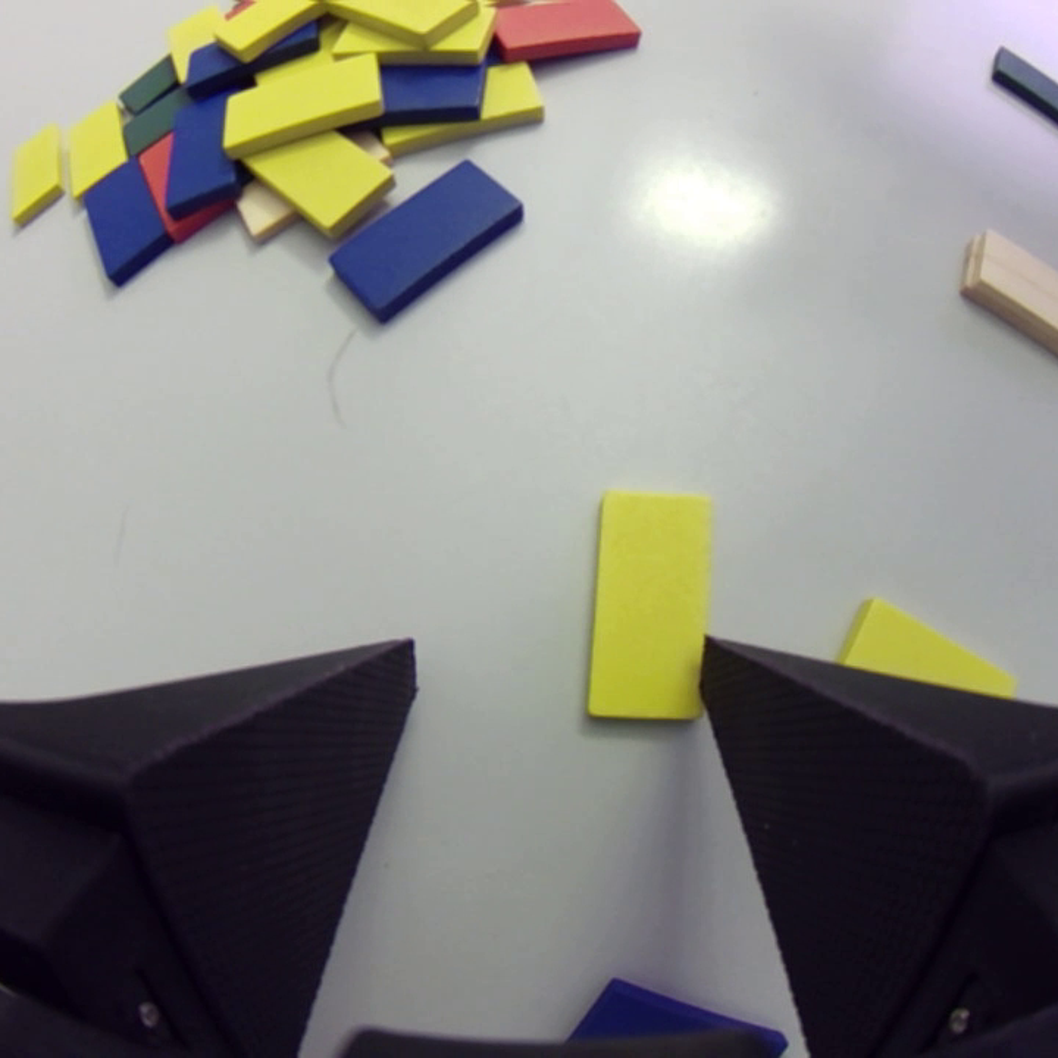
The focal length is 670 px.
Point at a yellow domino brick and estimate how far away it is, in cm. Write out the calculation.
Pixel: (657, 526)
Endpoints: (643, 718), (659, 493)
Apparent size = sqrt((659 - 643)**2 + (718 - 493)**2) = 226 px
Real size ~ 4.2 cm
Depth = focal length * real size / apparent size = 670 * 4.2 / 226 = 12.5 cm
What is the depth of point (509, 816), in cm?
11.5
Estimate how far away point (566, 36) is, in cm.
15.6
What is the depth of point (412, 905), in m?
0.110
